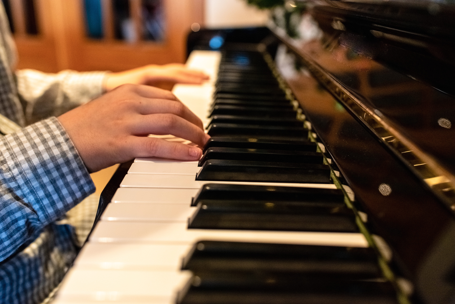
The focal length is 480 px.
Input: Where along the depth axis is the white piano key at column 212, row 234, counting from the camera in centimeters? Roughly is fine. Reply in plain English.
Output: I'd say 26 centimeters.
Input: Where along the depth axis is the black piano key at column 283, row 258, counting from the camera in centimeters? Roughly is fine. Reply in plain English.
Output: I'd say 24 centimeters.
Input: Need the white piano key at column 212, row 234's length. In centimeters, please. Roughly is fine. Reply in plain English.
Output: Approximately 15 centimeters.
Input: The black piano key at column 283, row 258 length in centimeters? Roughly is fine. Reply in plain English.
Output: Approximately 10 centimeters.
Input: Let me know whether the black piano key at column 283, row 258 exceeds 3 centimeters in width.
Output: No
